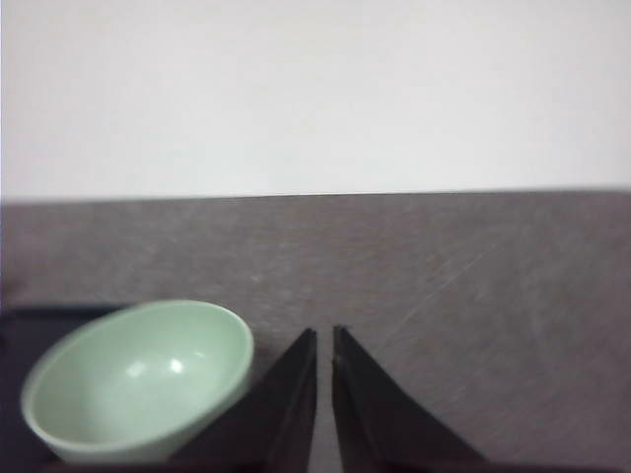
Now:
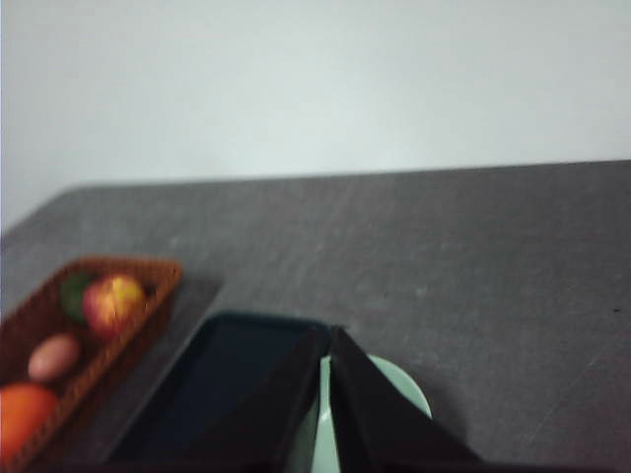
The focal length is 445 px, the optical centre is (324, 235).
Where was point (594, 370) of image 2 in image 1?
[411, 320]
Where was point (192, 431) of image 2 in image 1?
out of view
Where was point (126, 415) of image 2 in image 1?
out of view
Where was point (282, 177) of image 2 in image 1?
[117, 201]
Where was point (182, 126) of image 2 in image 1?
[2, 137]
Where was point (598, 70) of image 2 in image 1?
[408, 109]
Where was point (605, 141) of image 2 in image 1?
[417, 173]
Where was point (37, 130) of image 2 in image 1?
out of view
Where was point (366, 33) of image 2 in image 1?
[213, 55]
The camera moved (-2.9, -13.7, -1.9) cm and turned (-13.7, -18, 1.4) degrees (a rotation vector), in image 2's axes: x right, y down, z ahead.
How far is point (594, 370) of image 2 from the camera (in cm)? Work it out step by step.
Same point in image 1: (411, 320)
Lens distortion: small
Without the rotation = (411, 320) rotated by (13.7, 18, -1.4) degrees = (570, 211)
Parallax in y = 211 - 370 = -159 px
Pixels from centre = 211 - 235 = -24 px
Depth = (focal length * move down - pixels from centre * move ahead) / parallax = (445 * (-13.7) - (-24) * (-1.9)) / (-159) = (-6096.5 - 45.6) / (-159) = -6142.1 / (-159) = 38.6 cm
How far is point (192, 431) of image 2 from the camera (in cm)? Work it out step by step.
Same point in image 1: out of view, so can't triangulate
Estimated depth ≈ 42.4 cm
